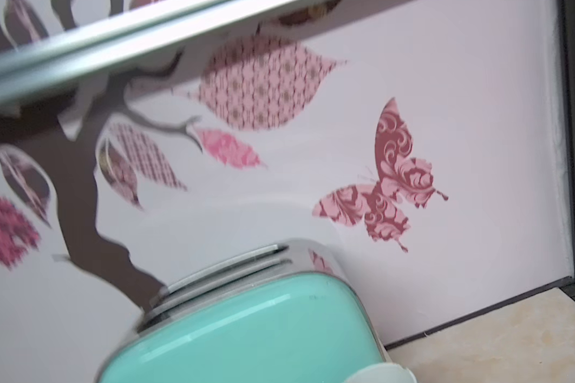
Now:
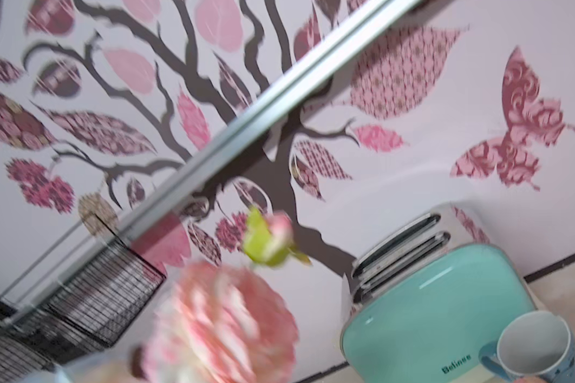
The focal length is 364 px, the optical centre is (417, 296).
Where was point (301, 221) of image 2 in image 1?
[101, 229]
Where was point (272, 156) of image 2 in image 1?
[71, 132]
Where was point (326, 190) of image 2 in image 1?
[146, 196]
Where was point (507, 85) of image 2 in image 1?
[380, 133]
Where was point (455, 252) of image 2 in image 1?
[292, 279]
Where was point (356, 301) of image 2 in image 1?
[141, 329]
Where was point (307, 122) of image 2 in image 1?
[134, 103]
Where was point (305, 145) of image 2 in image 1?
[126, 131]
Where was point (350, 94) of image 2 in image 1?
[198, 88]
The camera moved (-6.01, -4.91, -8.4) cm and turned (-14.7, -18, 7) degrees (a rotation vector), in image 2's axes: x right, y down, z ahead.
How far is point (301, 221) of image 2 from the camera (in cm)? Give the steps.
Same point in image 1: (101, 229)
Lens distortion: small
Without the rotation = (101, 229) rotated by (14.7, 18, -7) degrees = (241, 177)
Parallax in x = 241 - 301 = -60 px
Pixels from centre = 241 - 417 = -176 px
Depth = (focal length × move right - pixels from centre × move ahead) / parallax = (364 × (-6.01) - (-176) × (-8.4)) / (-60) = (-2187.64 - 1478.4) / (-60) = -3666.04 / (-60) = 61.1 cm
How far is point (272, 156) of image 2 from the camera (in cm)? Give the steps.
Same point in image 1: (71, 132)
Lens distortion: small, but non-square pixels can throw off triangulation
Depth by eye ≈ 54.8 cm
